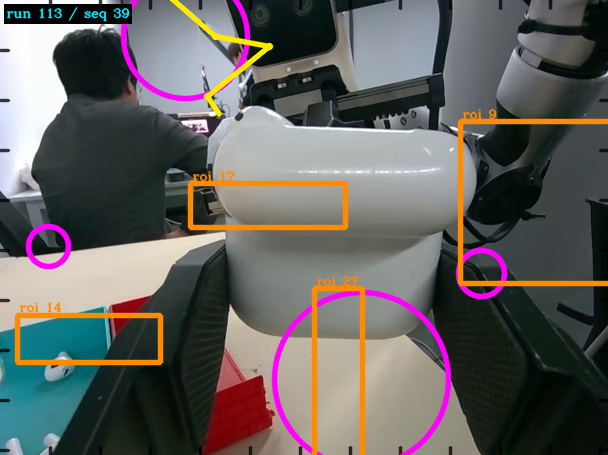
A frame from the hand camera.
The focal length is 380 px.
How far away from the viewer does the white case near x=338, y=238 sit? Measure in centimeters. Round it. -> 8 cm
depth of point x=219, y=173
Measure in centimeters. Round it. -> 8 cm
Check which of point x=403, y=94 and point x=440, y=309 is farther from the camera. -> Point x=403, y=94
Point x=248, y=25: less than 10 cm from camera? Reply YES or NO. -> NO
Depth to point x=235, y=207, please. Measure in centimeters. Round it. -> 8 cm
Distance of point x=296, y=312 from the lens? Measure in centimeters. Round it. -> 9 cm
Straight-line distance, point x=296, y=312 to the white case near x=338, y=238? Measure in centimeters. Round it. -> 2 cm
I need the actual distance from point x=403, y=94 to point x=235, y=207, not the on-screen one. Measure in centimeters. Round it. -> 9 cm
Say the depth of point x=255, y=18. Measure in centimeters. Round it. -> 15 cm
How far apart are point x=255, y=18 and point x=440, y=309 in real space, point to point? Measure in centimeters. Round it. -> 13 cm
